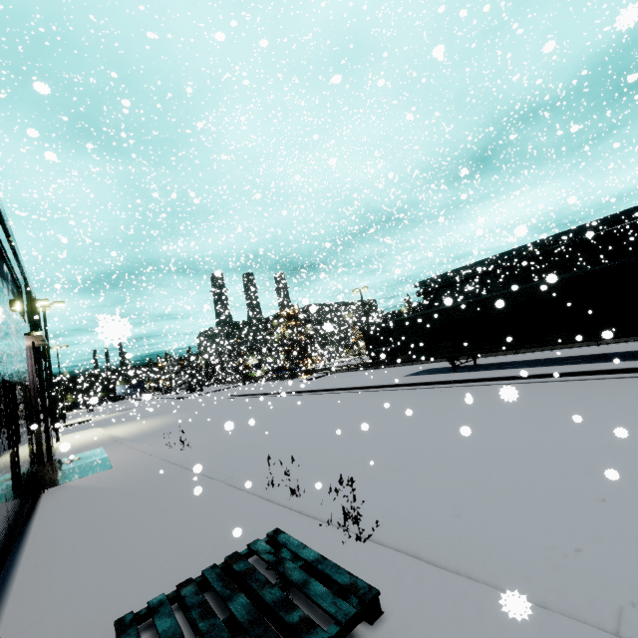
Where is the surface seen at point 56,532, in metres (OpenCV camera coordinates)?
(-5.23, 4.26, 6.36)

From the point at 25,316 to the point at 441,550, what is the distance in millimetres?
15700

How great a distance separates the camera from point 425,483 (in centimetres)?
591

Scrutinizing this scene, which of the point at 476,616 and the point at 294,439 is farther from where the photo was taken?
the point at 294,439

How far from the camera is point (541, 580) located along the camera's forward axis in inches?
115

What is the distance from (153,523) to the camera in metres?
5.88

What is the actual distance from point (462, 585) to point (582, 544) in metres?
1.74

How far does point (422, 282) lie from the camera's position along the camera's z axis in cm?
5116

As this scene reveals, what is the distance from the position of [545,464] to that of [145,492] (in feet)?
28.4

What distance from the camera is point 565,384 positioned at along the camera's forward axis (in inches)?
442

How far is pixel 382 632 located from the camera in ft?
9.09

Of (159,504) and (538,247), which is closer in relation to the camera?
(159,504)

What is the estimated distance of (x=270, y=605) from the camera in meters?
3.06

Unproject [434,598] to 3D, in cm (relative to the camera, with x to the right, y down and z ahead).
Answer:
(109, 264, 301)

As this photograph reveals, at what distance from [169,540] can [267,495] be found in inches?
67.0

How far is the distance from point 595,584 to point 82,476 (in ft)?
43.3

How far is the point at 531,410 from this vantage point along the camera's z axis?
9039 mm

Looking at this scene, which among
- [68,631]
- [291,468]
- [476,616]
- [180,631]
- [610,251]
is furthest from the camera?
[610,251]

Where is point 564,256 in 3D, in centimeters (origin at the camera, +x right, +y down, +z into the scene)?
(2853, -723, 3703)

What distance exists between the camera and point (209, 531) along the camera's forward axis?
515 cm

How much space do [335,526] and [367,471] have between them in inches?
104

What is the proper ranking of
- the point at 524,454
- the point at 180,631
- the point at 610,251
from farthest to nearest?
1. the point at 610,251
2. the point at 524,454
3. the point at 180,631

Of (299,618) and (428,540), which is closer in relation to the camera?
(299,618)
